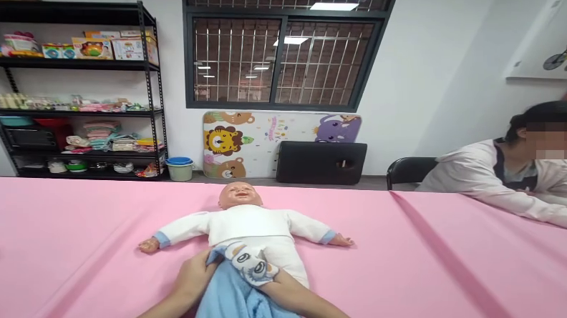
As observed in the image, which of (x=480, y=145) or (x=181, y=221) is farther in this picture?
(x=480, y=145)

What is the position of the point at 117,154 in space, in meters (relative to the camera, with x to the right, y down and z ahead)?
(-1.636, -0.078, 1.967)

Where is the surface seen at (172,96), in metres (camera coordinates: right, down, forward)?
(-1.041, -0.798, 2.044)

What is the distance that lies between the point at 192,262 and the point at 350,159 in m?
2.625

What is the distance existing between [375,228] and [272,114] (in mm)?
1970

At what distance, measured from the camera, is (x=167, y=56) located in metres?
1.922

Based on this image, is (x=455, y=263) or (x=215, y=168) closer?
(x=455, y=263)

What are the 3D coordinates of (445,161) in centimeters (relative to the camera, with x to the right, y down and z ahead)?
(70.0, 2.8, 128.0)

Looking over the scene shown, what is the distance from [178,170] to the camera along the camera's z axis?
6.798ft

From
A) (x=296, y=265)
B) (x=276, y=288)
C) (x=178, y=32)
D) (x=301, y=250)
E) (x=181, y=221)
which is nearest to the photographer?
(x=276, y=288)

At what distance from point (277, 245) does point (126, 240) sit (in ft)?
1.106

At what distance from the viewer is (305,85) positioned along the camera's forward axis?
2.659 m

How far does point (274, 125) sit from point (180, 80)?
1061 millimetres

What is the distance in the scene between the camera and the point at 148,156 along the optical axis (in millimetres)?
2004

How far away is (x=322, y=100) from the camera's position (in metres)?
2.727

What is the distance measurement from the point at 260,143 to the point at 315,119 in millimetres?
672

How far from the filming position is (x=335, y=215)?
2.376ft

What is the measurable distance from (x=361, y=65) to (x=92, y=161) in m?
2.936

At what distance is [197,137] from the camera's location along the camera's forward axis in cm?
218.8

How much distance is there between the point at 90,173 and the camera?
6.562ft

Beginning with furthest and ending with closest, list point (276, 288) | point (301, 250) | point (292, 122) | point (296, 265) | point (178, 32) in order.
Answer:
point (292, 122)
point (178, 32)
point (301, 250)
point (296, 265)
point (276, 288)

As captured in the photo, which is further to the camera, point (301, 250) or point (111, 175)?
point (111, 175)

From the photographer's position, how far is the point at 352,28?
7.857 ft
